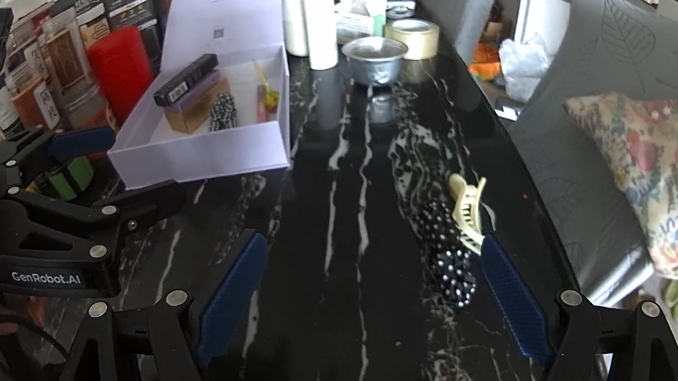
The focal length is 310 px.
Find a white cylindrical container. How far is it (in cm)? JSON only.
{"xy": [318, 6], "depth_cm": 44.5}
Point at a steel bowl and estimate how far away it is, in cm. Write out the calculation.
Position in the image: (368, 63)
Edges: (347, 62), (402, 60)
Size in pixels = √((402 − 347)² + (62 − 60)²) = 55 px
True size ≈ 7.7 cm
Distance from the camera = focal length × true size / size in pixels = 310 × 7.7 / 55 = 43.4 cm
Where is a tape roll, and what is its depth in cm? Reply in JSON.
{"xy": [418, 33], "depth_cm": 51.3}
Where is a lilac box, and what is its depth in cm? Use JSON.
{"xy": [225, 6], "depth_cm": 45.6}
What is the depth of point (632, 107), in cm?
26.9
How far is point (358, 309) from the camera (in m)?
0.207
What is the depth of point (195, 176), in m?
0.308
